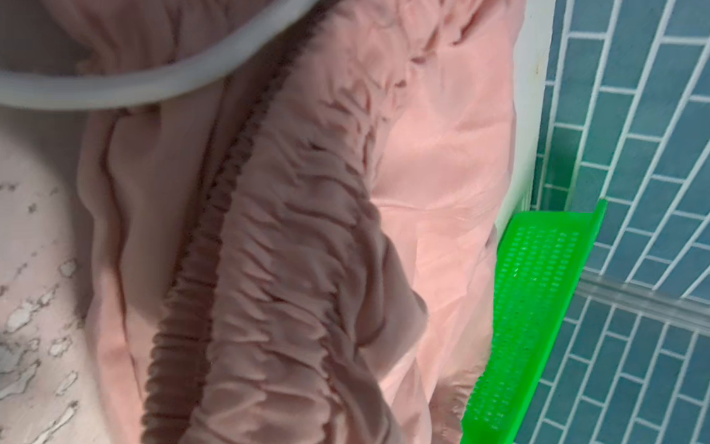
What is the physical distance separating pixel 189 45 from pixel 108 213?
0.134ft

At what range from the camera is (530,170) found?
659 mm

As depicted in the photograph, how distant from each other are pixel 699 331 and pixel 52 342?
98.9cm

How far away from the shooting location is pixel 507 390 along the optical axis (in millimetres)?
493

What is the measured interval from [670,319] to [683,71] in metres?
0.50

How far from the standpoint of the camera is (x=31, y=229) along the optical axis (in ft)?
0.30

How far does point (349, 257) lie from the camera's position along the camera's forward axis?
97 millimetres

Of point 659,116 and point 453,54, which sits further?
point 659,116

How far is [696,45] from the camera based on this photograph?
0.48 metres

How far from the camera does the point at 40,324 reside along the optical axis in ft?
0.32

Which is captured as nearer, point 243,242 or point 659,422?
point 243,242

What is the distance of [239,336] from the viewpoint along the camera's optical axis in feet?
0.27

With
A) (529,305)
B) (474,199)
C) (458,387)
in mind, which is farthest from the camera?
(529,305)

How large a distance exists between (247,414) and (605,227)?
78.9 cm

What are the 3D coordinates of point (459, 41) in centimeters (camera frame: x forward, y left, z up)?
(16.5, -3.4, 5.6)

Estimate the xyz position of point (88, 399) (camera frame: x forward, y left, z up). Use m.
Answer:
(0.113, 0.081, -0.049)

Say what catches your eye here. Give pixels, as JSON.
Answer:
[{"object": "green mesh basket", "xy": [529, 318]}]

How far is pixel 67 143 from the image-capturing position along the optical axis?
3.81 inches
